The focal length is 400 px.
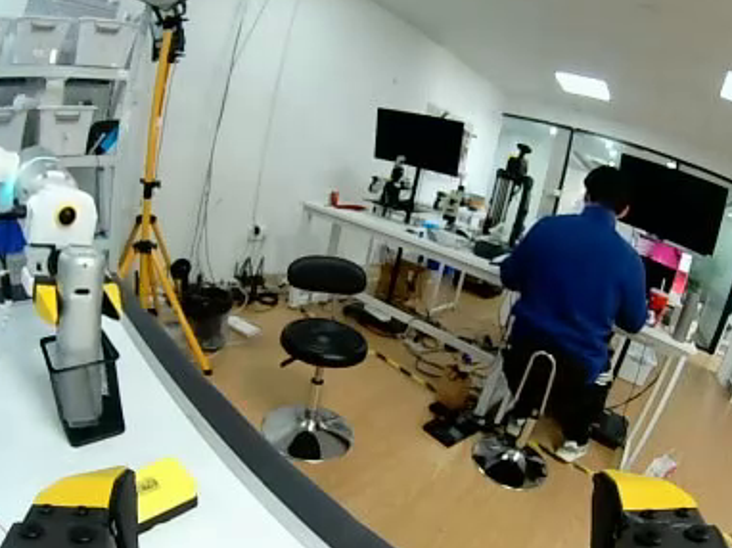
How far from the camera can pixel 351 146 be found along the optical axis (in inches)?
139.64

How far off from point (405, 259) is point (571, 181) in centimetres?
338.4

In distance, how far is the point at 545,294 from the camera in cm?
131.6

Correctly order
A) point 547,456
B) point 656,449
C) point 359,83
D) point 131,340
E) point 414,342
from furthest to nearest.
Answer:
point 359,83
point 414,342
point 656,449
point 547,456
point 131,340

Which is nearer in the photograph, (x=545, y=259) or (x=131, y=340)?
(x=131, y=340)

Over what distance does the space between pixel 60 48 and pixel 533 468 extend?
2.983 m

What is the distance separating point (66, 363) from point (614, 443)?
2.361m

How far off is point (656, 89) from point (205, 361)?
14.975ft

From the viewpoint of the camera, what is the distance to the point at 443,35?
3.693m

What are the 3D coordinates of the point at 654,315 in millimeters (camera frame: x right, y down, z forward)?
(1214, 151, 1381)

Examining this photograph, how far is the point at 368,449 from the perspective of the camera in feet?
5.119

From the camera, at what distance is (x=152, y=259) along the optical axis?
5.833 ft

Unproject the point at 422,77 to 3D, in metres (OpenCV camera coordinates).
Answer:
(0.607, -2.137, 3.994)

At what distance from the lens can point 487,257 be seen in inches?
76.57

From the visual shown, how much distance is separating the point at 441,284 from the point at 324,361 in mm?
2394

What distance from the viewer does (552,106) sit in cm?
520.6

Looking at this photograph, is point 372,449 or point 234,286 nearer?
point 372,449

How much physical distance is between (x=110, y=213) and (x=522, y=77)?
15.462 ft

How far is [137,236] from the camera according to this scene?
1919 mm

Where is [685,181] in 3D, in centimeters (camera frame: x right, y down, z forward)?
(152.5, -47.9, 145.9)

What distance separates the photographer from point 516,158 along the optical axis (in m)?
3.988

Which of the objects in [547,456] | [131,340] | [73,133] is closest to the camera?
[131,340]

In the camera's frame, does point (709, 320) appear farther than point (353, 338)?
Yes
